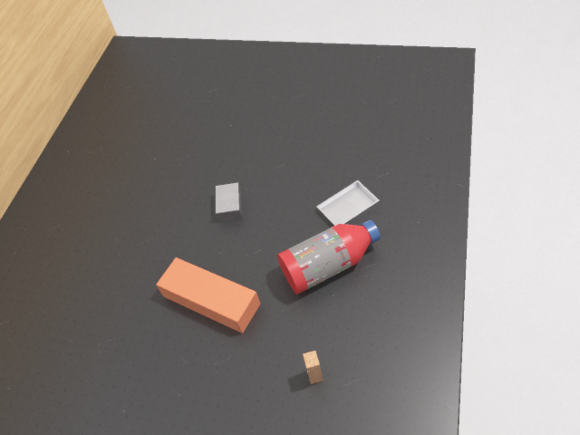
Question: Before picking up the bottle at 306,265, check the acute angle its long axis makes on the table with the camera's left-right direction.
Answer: 27°

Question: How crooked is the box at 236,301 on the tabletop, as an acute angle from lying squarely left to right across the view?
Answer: 28°

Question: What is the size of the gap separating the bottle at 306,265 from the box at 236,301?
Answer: 2 inches

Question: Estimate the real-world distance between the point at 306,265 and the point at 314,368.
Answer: 5 inches

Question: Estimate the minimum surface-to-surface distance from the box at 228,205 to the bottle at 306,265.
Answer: 4 inches

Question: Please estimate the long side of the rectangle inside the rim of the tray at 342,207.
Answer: 3 inches

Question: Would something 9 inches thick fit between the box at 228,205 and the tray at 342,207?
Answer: no

